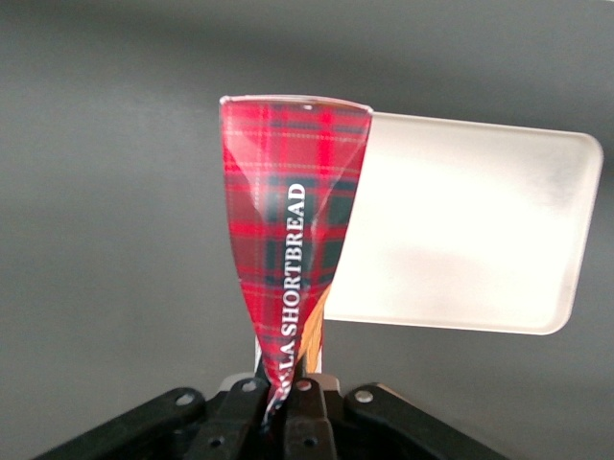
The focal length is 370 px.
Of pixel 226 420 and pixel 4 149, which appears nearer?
pixel 226 420

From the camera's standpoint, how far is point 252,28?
44.0cm

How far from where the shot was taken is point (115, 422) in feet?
0.326

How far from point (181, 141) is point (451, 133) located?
33.5 cm

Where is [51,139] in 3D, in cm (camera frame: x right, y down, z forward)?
(-31.7, -11.8, 45.4)

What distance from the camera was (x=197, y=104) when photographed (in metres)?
0.452

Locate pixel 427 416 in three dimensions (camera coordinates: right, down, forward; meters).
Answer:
(0.032, 0.049, 0.100)

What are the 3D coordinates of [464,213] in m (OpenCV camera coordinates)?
(0.200, -0.028, 0.478)

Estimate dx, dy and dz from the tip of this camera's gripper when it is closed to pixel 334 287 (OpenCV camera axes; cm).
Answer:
(4.5, 1.6, 32.7)

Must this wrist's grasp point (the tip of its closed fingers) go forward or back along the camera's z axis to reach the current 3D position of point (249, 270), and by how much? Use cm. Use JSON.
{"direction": "back", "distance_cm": 5.6}

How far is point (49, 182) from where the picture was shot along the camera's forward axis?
46.2 cm

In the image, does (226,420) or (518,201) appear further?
(518,201)

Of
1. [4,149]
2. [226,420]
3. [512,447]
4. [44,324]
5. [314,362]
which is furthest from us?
[512,447]

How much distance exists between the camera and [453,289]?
0.493m

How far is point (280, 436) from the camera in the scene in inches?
4.63

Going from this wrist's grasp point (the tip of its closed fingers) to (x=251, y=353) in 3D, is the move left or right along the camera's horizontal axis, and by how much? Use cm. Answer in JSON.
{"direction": "left", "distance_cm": 6.6}

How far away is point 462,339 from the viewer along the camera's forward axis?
0.506m

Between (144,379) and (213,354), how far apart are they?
0.103 meters

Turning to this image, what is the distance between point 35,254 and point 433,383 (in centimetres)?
55.6

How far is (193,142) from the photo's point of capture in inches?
18.07

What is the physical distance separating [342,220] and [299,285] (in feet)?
0.072

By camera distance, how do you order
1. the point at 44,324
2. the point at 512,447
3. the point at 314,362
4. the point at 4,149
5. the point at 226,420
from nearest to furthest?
the point at 226,420 → the point at 314,362 → the point at 4,149 → the point at 44,324 → the point at 512,447

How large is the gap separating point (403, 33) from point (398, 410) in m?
0.458

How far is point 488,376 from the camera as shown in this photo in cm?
51.5

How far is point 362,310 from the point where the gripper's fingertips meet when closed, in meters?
0.346

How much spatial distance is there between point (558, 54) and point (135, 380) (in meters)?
0.689

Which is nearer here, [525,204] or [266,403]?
[266,403]
